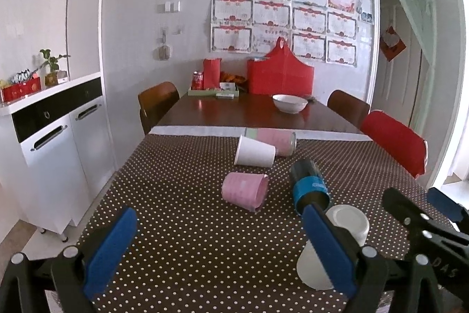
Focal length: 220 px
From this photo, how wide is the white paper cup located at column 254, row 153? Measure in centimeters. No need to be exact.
6 centimeters
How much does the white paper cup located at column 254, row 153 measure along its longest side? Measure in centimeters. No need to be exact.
9 centimeters
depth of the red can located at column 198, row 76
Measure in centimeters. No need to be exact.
128 centimeters
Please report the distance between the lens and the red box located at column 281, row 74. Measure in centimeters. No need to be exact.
123 centimeters
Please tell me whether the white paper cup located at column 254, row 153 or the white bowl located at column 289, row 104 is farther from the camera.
The white bowl
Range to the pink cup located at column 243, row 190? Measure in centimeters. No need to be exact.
36 centimeters
